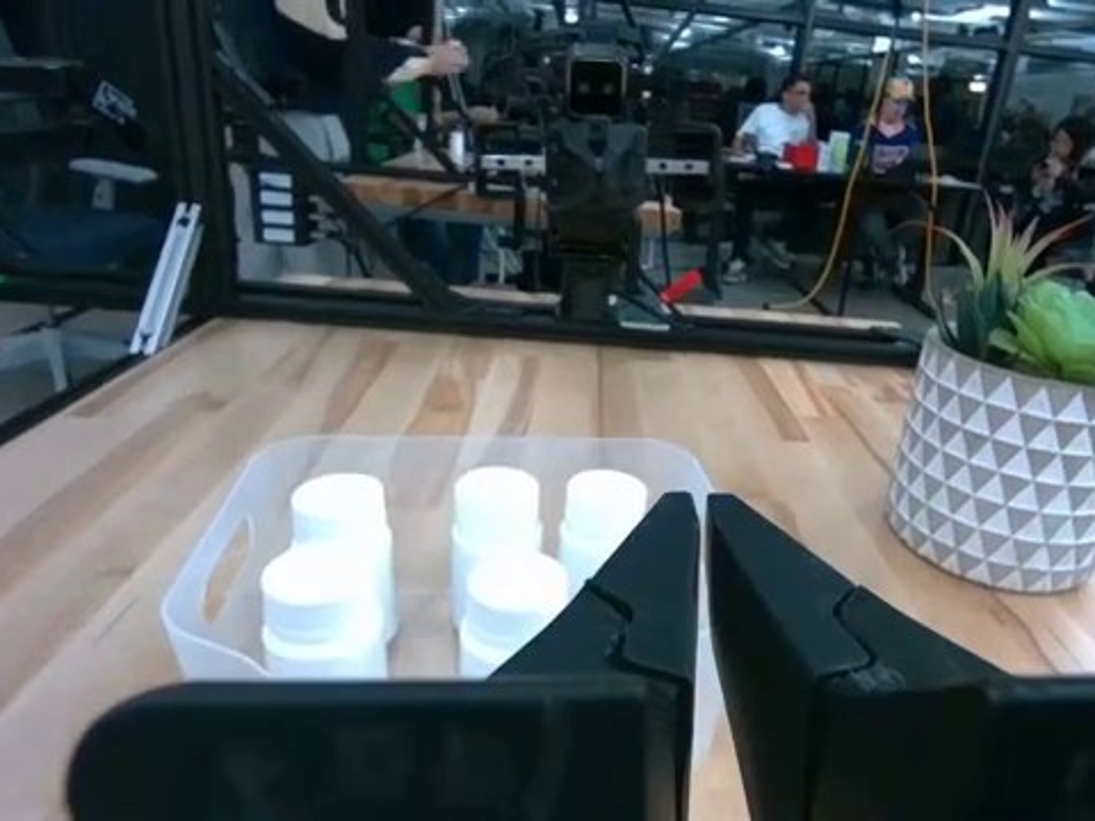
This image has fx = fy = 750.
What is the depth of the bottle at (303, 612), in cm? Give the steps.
Actual size ≈ 3.8 cm
Edge pixels: (263, 612), (379, 612)
Size in pixels = 379 - 263 = 116 px
Distance from the camera = focal length · actual size / size in pixels = 750 · 3.8 / 116 = 24.6 cm
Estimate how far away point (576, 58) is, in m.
0.546
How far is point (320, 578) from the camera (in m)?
0.258
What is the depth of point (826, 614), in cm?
7.0
